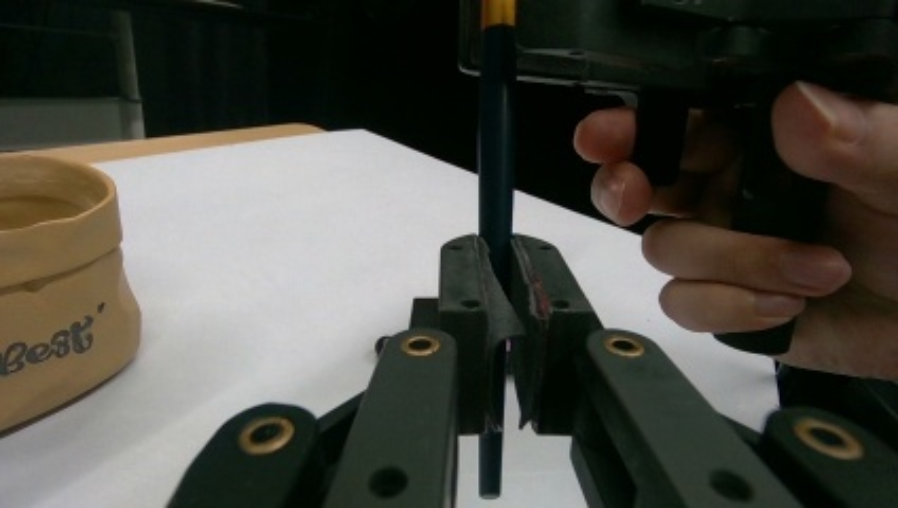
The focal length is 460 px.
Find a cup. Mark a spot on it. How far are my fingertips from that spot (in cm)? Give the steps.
Where the fingertips would meet: pixel (488, 285), depth ≈ 11.4 cm
Cup: pixel (51, 278), depth ≈ 15.0 cm
Ahead = object depth - fingertip depth = 15.0 - 11.4 = 3.6 cm
Right of the fingertips ≈ -14.0 cm
Down from the fingertips ≈ 0.0 cm
Total distance = √(ahead² + right² + down²) = √(3.6² + (-14.0)² + 0.0²) = 14.5 cm
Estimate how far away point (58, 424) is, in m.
0.167
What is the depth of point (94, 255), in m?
0.159
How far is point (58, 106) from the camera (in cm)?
136.2
